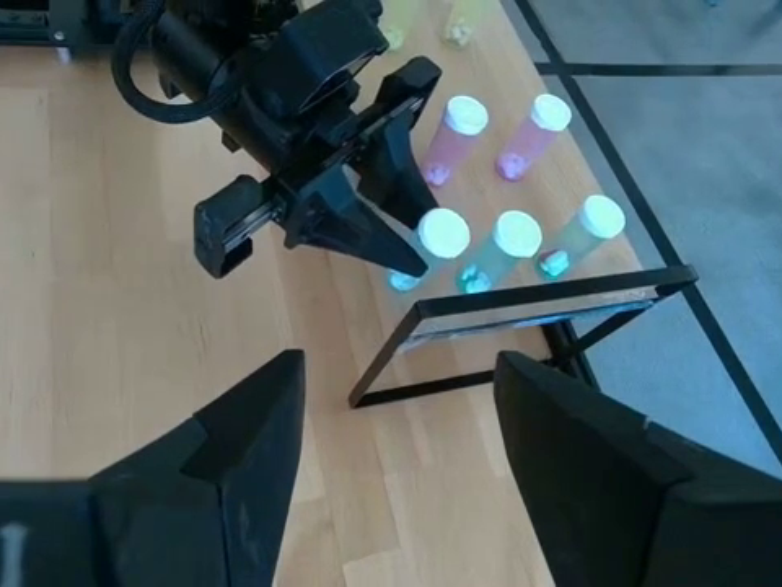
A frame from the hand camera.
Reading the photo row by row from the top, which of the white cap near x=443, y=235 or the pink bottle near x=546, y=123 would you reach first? the pink bottle
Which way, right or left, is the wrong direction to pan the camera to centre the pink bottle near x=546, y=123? left
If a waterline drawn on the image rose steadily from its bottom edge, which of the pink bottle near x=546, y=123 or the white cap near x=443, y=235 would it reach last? the pink bottle
